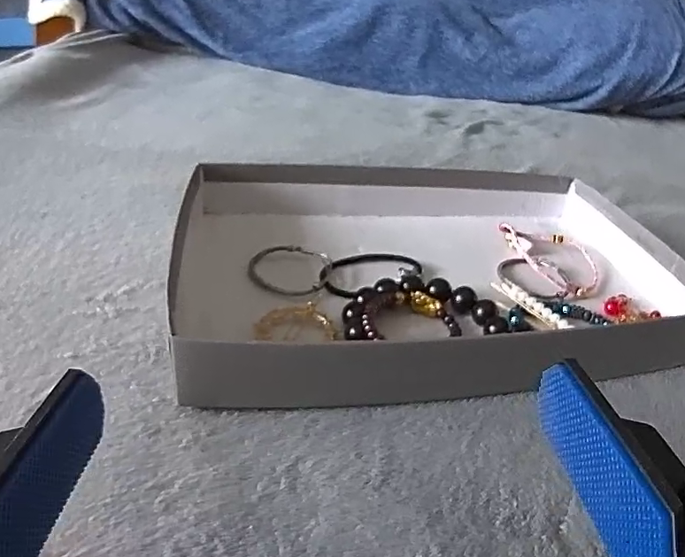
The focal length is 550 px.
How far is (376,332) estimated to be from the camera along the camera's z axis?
248mm

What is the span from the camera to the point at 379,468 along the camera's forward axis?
196 mm

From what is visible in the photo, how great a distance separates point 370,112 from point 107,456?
1.848 ft

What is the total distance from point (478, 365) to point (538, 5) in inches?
38.14

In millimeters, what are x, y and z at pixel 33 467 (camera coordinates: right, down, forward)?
(-51, 33, 77)

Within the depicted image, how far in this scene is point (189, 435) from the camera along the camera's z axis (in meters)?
0.197

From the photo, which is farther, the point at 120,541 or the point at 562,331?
the point at 562,331

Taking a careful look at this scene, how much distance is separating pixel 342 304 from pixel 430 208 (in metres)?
0.137

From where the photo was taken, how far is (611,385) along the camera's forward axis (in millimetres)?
246

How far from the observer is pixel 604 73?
86.8cm

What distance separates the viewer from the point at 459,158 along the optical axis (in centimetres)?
53.6

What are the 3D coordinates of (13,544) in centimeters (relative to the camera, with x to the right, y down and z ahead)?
(-5.1, 4.4, 6.8)

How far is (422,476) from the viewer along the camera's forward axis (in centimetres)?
19.4

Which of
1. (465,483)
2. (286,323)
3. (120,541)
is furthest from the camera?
(286,323)

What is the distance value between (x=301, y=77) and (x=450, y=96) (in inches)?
10.47

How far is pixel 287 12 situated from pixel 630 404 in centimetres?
87.8

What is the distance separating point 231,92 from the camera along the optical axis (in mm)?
671

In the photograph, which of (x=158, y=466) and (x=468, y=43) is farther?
(x=468, y=43)

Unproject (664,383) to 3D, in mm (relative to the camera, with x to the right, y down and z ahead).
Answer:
(170, 60, 249)

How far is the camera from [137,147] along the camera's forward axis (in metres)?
0.460

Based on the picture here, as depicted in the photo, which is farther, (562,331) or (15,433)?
(562,331)

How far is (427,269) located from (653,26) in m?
0.888

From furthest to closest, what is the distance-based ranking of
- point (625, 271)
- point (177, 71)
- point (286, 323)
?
1. point (177, 71)
2. point (625, 271)
3. point (286, 323)
